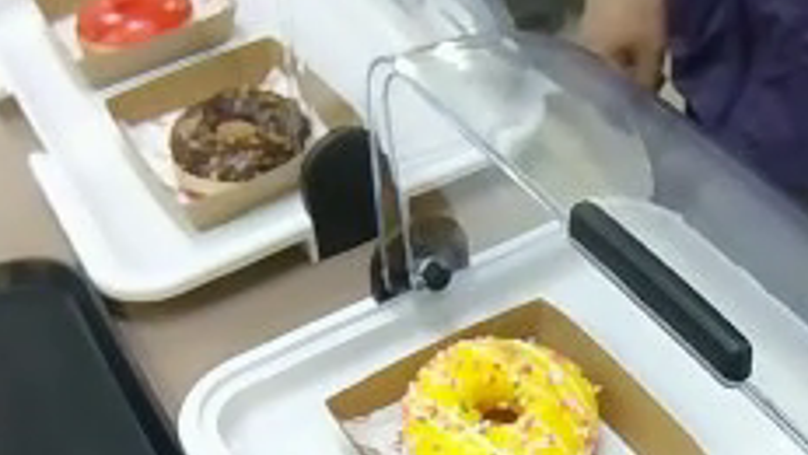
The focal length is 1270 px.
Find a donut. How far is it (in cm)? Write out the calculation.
Location: (501, 418)
Edge pixels: (404, 423), (599, 423)
Size in pixels = 599 - 404 = 195 px
True size ~ 9.2 cm
Distance = focal length * true size / size in pixels = 1270 * 9.2 / 195 = 59.9 cm
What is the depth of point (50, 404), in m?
0.66
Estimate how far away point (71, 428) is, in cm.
65.1
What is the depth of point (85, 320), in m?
0.71
